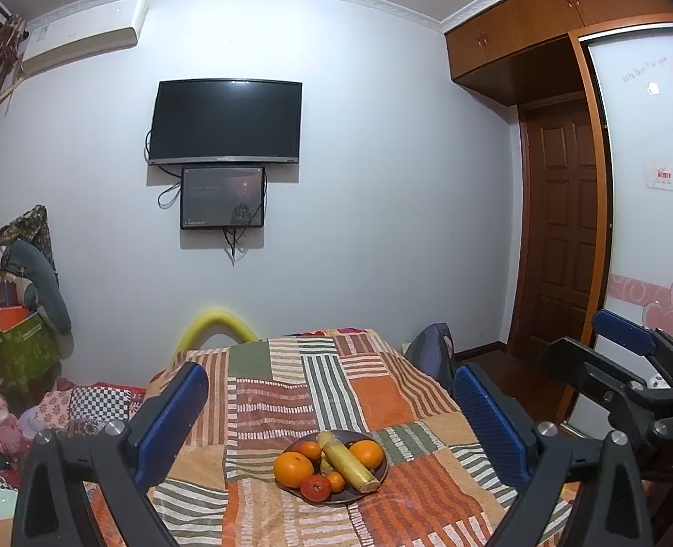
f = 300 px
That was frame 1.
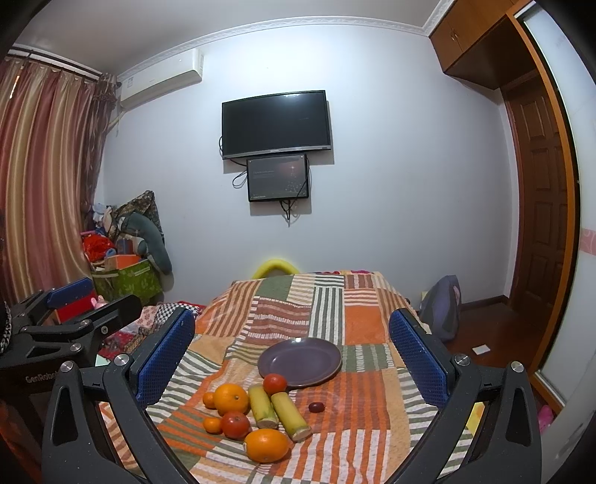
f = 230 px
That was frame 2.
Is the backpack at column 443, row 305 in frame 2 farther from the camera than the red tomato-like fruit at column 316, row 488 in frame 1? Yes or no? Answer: yes
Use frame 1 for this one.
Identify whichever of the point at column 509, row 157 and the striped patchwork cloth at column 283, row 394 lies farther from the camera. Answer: the point at column 509, row 157
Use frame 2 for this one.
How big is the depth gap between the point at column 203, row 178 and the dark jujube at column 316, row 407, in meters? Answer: 1.20m
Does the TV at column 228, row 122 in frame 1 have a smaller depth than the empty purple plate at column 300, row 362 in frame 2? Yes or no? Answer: no
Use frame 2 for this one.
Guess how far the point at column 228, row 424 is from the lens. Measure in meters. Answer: 0.27m
